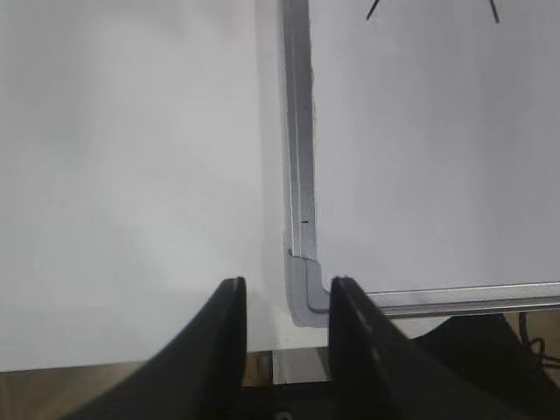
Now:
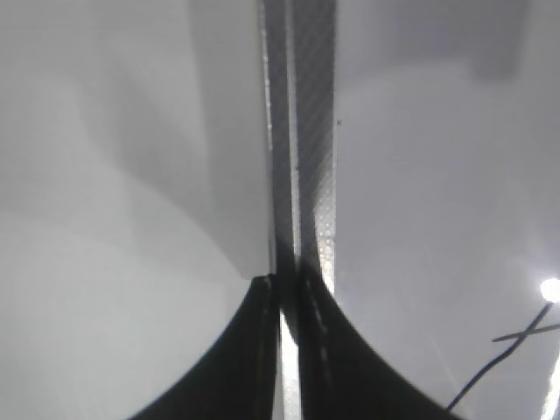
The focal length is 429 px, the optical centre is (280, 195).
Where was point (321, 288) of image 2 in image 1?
on the gripper
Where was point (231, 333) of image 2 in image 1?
on the gripper
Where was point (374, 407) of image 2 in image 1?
on the gripper
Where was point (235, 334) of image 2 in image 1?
on the gripper
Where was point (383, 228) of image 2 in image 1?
out of view
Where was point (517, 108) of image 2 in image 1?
out of view
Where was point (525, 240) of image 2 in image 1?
out of view
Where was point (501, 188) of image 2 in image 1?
out of view
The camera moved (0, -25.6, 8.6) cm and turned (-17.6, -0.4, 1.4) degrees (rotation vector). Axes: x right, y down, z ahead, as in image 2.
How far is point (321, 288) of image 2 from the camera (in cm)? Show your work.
In image 1: it moves with the camera, so can't triangulate
Estimated depth ≈ 10.7 cm
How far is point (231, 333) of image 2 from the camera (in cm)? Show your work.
In image 1: it moves with the camera, so can't triangulate
Estimated depth ≈ 8.7 cm
